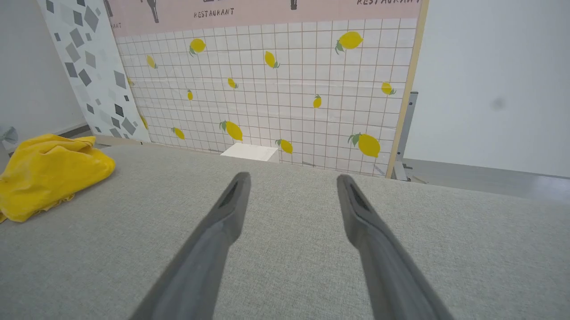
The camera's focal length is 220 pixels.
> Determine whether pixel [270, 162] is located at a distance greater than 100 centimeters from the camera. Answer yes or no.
no
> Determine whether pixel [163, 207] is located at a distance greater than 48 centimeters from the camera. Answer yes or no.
no
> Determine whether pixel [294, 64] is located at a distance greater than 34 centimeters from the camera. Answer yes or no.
yes
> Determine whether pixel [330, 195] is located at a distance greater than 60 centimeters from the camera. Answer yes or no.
no
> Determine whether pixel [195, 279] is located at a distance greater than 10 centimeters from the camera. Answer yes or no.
no
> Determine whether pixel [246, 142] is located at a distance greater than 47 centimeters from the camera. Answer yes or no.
yes
